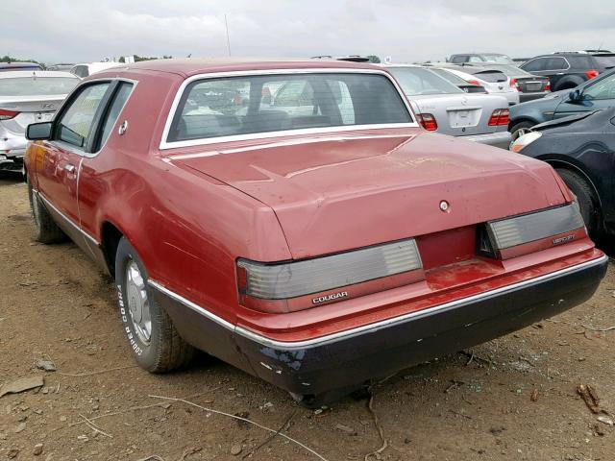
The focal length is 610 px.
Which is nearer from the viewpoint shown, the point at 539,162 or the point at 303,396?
the point at 303,396

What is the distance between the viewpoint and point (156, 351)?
305 cm

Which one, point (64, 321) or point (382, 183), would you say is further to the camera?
point (64, 321)

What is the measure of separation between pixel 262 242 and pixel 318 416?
1.05 metres

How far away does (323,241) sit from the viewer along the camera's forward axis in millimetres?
2207

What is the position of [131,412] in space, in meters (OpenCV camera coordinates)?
(-0.83, 0.86, 2.88)

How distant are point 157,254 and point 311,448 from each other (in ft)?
3.52

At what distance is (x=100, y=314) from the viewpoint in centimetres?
405

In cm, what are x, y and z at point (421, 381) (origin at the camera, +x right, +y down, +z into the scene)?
(57, 76, 307)

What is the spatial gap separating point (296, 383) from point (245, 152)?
1.28 meters

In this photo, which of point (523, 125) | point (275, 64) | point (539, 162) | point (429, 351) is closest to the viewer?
point (429, 351)

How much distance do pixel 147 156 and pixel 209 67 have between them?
676 millimetres

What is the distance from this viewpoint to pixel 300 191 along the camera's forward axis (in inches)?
93.0

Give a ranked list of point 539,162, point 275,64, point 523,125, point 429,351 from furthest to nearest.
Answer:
point 523,125 > point 275,64 > point 539,162 > point 429,351

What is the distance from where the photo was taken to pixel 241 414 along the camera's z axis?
2.83 metres

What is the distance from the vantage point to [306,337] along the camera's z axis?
2121 mm

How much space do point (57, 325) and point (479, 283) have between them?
2.71 m

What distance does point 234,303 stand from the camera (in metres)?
2.27

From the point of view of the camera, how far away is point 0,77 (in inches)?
368

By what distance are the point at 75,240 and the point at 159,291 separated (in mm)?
1841

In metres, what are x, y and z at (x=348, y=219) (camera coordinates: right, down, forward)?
(0.15, -0.04, 2.27)

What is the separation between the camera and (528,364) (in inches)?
127

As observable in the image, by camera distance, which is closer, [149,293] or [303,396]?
[303,396]
